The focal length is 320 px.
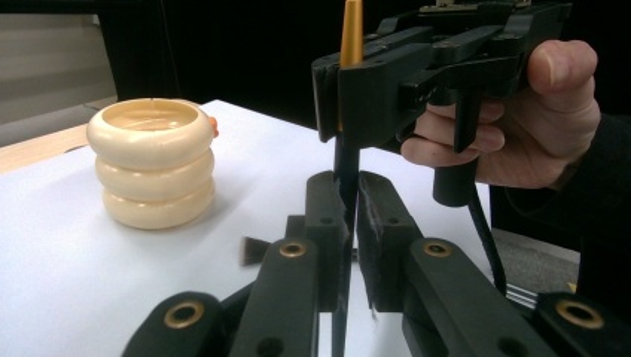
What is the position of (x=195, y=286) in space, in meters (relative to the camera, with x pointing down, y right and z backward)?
(0.086, -0.096, -0.257)

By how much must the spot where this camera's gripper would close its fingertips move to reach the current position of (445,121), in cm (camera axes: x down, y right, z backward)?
(-3.9, 6.1, -6.2)

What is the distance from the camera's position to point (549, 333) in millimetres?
46

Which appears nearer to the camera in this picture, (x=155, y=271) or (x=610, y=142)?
(x=610, y=142)

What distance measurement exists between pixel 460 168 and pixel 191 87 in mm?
1381

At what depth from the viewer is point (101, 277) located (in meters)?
0.25

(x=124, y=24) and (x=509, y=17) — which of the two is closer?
(x=509, y=17)

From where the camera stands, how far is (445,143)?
0.18 metres

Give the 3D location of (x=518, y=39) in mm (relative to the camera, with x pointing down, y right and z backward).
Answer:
(-51, 74, -116)

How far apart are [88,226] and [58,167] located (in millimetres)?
124

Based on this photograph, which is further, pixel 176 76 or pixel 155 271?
pixel 176 76

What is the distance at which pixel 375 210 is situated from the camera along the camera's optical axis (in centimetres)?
7.3

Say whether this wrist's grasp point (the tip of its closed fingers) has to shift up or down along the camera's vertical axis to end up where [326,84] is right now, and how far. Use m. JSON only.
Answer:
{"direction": "up", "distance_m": 0.035}

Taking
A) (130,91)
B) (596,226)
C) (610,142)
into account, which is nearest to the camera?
(610,142)

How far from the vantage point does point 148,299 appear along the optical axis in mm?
241

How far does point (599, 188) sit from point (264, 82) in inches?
41.09

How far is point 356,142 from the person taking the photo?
0.10 meters

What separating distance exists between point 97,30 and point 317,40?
45.04 inches

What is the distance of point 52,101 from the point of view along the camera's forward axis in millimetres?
1381

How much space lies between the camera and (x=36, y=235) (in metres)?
0.28

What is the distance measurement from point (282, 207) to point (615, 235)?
0.29 metres

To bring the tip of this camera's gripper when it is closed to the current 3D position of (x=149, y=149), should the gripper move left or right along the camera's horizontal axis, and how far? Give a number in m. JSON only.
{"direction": "left", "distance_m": 0.142}

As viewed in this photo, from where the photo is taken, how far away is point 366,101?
9.1 cm

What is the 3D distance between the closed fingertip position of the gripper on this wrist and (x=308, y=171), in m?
0.33

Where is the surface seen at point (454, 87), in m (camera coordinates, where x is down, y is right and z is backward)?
(-0.033, 0.050, -0.116)

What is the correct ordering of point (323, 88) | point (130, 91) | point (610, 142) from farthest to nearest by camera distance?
point (130, 91) → point (610, 142) → point (323, 88)

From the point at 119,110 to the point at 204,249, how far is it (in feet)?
0.49
